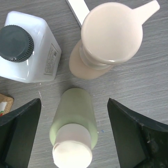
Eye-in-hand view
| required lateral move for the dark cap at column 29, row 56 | Left |
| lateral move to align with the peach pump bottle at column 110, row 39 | Right 1.1 inches |
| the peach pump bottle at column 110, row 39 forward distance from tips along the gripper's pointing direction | 0.4 inches |
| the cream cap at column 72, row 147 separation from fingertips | 1.9 inches |
